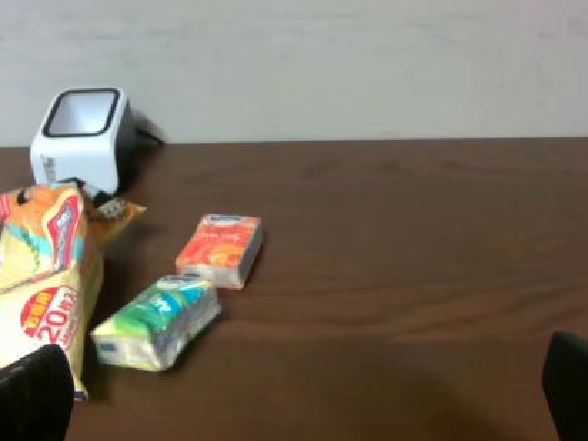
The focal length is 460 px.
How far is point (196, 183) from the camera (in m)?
0.53
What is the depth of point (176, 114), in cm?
60.4
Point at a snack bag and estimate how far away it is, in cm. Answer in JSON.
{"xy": [142, 337], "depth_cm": 28.1}
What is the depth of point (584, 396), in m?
0.08
